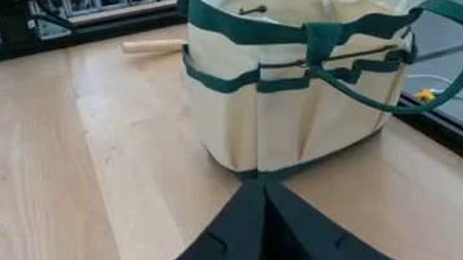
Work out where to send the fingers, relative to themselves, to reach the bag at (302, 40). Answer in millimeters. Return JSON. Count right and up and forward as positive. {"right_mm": 44, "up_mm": 14, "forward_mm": 173}
